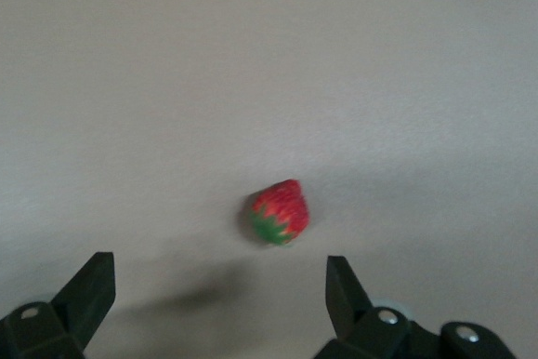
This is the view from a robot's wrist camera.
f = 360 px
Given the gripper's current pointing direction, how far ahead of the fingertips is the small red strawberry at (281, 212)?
Along where the gripper points, the separation between its tips and the small red strawberry at (281, 212) is 0.022 m.
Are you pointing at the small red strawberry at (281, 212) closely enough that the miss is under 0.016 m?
no
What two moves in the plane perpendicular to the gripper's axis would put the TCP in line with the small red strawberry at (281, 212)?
Aligning the claw with the small red strawberry at (281, 212) in the end effector's frame takes 0.029 m right and 0.023 m up.
